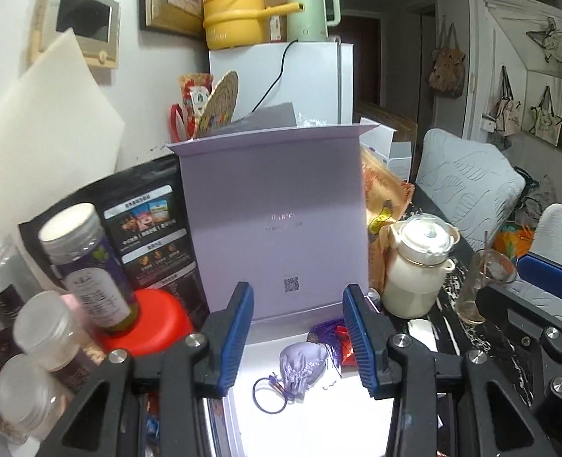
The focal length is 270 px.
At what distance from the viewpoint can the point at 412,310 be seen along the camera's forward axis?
0.356 metres

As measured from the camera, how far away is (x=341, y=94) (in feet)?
2.747

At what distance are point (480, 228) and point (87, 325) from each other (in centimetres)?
73.2

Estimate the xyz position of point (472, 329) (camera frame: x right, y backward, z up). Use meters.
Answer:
(0.318, -0.335, -0.174)

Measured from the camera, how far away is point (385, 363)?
7.0 centimetres

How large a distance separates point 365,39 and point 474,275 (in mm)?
3775

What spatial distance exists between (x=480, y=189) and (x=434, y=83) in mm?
1769

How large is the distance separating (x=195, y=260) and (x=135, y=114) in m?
0.425

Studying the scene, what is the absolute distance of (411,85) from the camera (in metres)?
2.543

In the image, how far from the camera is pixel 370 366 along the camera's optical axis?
0.071m

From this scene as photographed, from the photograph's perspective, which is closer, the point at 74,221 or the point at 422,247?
the point at 74,221

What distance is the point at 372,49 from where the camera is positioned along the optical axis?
290.1 centimetres

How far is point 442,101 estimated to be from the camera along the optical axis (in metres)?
1.803

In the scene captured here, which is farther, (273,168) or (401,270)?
(401,270)

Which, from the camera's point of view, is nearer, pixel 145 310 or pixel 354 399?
pixel 145 310

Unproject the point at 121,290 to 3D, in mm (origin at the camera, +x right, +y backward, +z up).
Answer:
(-145, -203, -57)

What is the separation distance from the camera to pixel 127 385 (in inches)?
2.28

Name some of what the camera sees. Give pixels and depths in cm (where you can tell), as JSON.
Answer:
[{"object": "black bag", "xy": [142, 223], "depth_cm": 27.3}, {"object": "red-lidded canister", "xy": [150, 322], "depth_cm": 22.8}, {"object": "glass", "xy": [473, 292]}, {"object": "white teapot", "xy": [419, 270], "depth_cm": 31.9}, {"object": "lilac drawstring pouch", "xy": [302, 367], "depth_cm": 29.9}]
